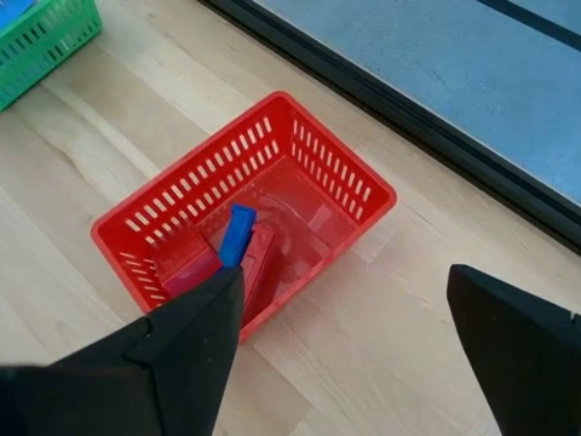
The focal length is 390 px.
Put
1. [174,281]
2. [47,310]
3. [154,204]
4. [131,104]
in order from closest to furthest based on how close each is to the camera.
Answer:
1. [174,281]
2. [154,204]
3. [47,310]
4. [131,104]

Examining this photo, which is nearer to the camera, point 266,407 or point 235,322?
point 235,322

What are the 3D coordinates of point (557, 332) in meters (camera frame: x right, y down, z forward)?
(0.046, 0.020, 0.064)

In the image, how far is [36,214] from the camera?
1.028 ft

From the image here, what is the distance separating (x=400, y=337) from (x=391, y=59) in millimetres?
1339

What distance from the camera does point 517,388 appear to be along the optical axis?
7.5cm

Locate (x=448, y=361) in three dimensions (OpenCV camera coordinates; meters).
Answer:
(0.101, 0.091, 0.244)

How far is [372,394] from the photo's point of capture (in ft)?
0.793

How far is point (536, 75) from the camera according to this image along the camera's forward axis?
1.312m

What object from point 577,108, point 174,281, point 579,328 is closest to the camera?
point 579,328

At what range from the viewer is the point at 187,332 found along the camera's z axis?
0.233 ft

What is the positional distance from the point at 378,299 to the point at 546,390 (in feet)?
0.653

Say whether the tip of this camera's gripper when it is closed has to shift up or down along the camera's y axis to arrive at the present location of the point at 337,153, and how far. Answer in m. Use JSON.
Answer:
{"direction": "up", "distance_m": 0.059}

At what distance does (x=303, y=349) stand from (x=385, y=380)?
5.6 centimetres

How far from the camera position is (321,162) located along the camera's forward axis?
271mm

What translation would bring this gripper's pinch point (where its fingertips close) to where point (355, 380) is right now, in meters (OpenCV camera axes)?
(0.024, 0.085, 0.137)

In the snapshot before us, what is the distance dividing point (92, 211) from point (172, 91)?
122mm

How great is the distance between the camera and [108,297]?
283mm

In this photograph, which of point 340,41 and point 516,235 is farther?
point 340,41

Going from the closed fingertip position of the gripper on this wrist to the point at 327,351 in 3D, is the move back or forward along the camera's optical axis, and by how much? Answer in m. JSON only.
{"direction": "forward", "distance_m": 0.146}

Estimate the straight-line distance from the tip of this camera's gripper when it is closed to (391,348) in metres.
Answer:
0.165

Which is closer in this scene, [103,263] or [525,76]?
[103,263]

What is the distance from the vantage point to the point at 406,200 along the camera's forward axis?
0.946ft

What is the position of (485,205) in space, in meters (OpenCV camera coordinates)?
(0.144, -0.009, 0.280)

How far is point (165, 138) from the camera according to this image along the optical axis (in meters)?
0.330

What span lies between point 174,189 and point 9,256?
139mm

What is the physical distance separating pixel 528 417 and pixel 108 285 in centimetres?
27.7
